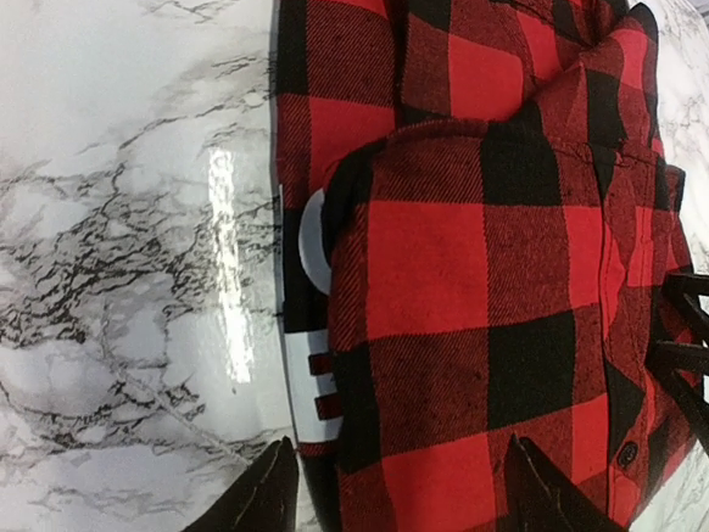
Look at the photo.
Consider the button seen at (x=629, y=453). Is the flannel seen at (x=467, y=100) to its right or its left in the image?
left

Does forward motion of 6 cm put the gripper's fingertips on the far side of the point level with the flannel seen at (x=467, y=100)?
No

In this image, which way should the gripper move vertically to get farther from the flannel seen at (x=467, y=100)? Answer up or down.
down

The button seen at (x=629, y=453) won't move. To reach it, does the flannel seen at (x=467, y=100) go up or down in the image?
down

